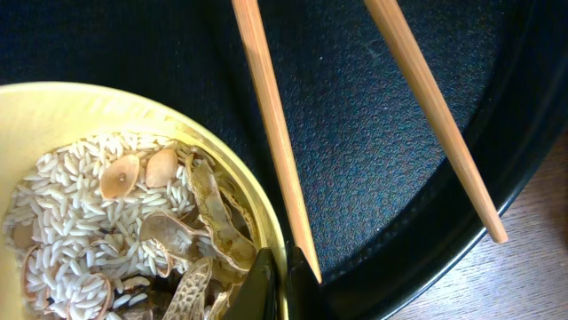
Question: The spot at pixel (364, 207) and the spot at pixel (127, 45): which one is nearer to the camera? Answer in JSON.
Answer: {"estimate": "spot at pixel (127, 45)"}

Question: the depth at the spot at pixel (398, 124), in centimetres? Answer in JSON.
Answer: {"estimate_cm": 13}

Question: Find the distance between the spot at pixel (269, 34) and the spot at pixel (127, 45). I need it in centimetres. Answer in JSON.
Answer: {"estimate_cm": 6}

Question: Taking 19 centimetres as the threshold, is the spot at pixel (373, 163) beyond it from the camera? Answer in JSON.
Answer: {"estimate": false}

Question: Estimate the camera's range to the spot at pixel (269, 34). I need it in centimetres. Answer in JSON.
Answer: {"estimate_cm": 12}

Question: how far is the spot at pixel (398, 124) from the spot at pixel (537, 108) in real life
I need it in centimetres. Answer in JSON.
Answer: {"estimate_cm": 6}

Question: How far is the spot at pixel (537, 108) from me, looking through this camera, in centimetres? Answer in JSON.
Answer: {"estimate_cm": 12}

